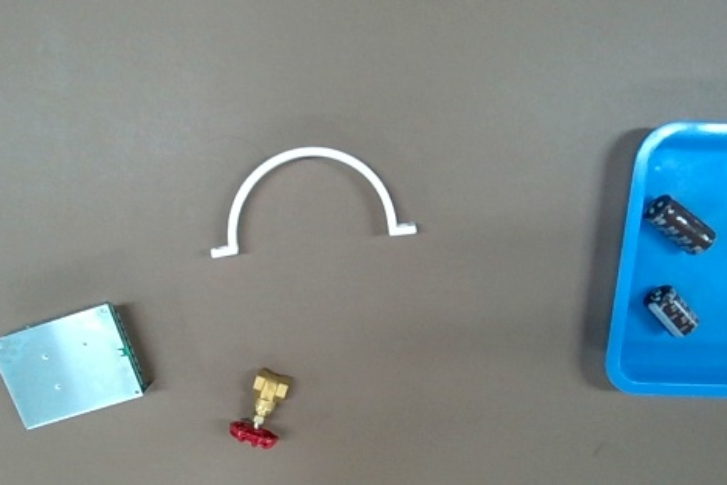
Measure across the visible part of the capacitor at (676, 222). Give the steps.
Real size ≈ 6.9 cm
Edge pixels: (651, 202), (708, 248)
Size in pixels = √((708 − 651)² + (248 − 202)²) = 73 px
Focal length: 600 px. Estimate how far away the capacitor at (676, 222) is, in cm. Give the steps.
Distance = focal length × real size / size in pixels = 600 × 6.9 / 73 = 56.7 cm
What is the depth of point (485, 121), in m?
0.571
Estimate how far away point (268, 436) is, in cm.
61.7
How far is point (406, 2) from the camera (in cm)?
54.7
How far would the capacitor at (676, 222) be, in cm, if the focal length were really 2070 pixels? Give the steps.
Distance = focal length × real size / size in pixels = 2070 × 6.9 / 73 = 195.7 cm
